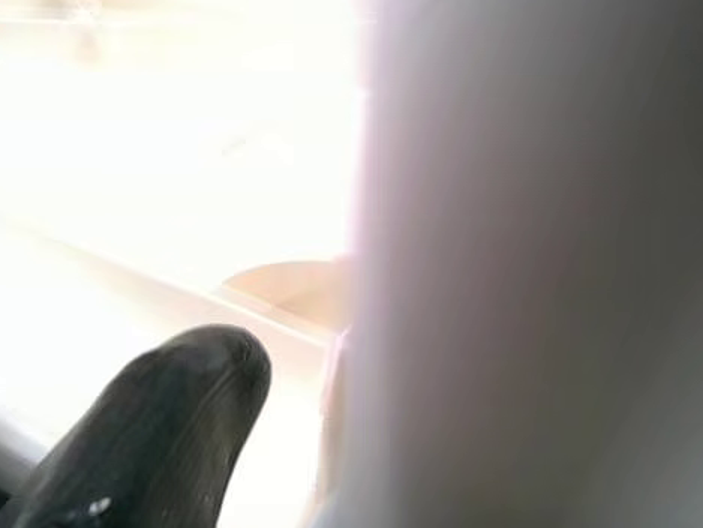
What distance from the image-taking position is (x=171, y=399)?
69mm

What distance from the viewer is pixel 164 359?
82 mm

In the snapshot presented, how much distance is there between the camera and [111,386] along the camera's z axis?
87mm

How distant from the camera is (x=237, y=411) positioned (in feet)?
0.269

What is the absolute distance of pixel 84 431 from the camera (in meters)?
0.078

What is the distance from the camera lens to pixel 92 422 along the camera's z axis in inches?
3.08

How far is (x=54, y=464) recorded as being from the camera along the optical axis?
0.074 m

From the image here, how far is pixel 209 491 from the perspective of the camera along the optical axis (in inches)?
2.82

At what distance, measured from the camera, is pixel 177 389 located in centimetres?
7.1
